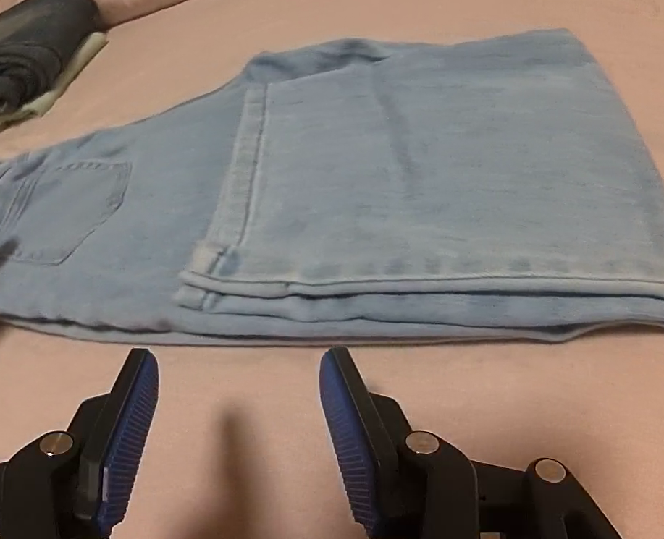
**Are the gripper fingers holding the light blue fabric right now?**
No, they're not holding it.

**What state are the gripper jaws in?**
Open

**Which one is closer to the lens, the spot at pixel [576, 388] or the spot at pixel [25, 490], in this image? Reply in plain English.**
Looks like the spot at pixel [25, 490].

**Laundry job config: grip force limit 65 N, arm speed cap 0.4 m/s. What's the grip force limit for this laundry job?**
The grip force limit is 65 N.

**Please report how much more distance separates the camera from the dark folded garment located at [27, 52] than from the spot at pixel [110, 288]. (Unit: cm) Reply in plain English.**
My estimate is 18.2 cm.

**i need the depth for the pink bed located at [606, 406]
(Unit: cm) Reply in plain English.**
Maybe 11.9 cm.

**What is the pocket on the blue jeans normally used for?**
It's for carrying small items like a phone or wallet.

